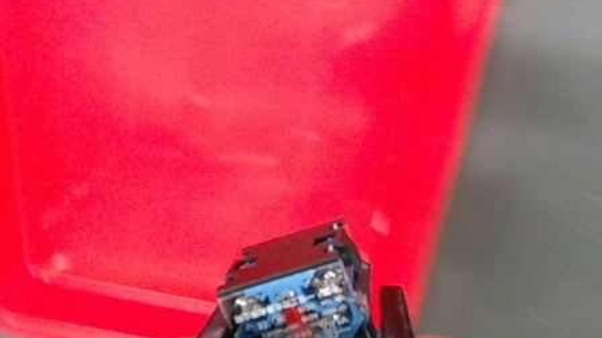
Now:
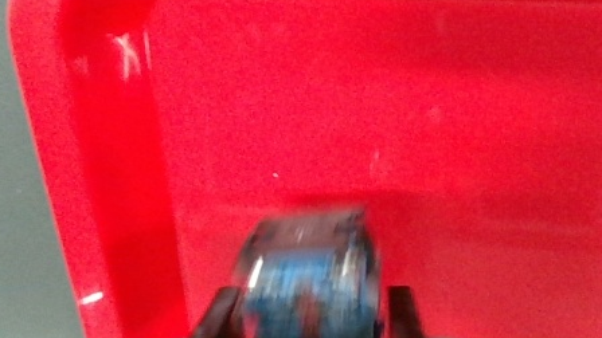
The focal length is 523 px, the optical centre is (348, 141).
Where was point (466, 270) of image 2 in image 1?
[197, 0]
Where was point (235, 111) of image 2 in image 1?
out of view
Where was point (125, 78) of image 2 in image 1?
out of view
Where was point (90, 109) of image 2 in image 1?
out of view
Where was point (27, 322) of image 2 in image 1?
out of view
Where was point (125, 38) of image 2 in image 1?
out of view
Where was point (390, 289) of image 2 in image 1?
on the gripper
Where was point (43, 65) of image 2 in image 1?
out of view
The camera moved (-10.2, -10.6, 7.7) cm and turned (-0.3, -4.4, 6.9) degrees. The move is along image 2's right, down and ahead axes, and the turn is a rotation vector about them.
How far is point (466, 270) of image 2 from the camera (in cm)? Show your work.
In image 1: (197, 0)
Lens distortion: small
Corrected for the turn = (197, 0) rotated by (0.3, 4.4, -6.9) degrees = (224, 16)
Disparity in y = 16 - 270 = -254 px
Pixels from centre = 16 - 141 = -125 px
Depth = (focal length * move down - pixels from centre * move ahead) / disparity = (523 * (-10.6) - (-125) * 7.7) / (-254) = (-5543.8 - (-962.5)) / (-254) = -4581.3 / (-254) = 18.0 cm
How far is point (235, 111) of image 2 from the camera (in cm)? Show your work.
In image 1: out of view, so can't triangulate
Estimated depth ~ 16.5 cm
